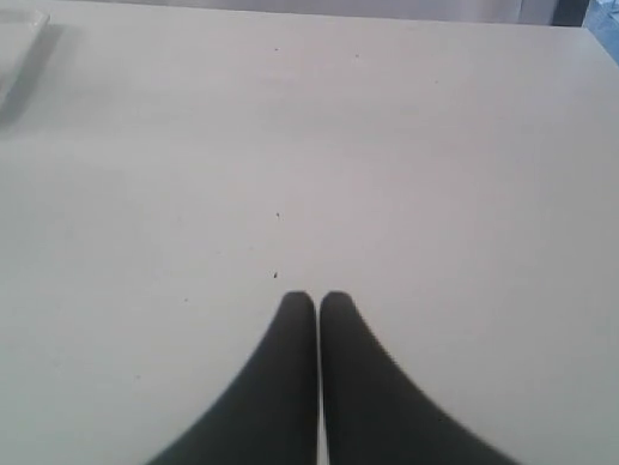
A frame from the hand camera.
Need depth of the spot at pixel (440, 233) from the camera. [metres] 0.411
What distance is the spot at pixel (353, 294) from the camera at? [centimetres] 36.1
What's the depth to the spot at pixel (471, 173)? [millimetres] 470
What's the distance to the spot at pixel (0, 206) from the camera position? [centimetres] 39.7
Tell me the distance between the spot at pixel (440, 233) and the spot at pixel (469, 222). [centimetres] 2.7
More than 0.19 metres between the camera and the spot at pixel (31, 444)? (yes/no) yes
